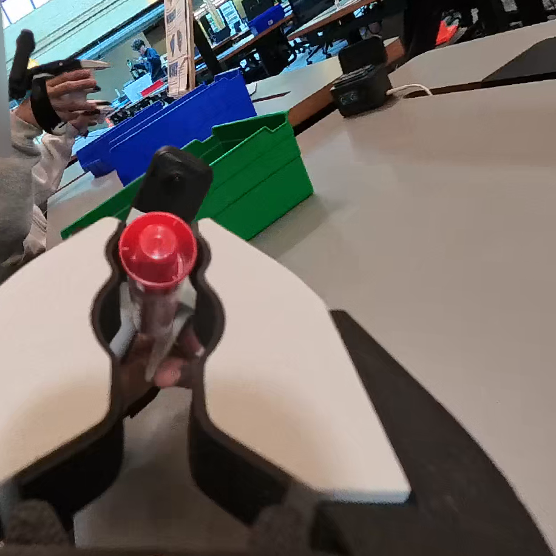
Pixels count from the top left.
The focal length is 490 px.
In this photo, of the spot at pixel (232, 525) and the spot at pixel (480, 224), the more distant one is the spot at pixel (480, 224).
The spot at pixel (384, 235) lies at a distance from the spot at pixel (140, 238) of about 360 millimetres.
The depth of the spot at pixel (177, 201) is 335 millimetres.
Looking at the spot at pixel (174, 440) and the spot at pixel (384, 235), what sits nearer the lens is the spot at pixel (174, 440).
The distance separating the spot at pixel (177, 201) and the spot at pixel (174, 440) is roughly 166 millimetres.
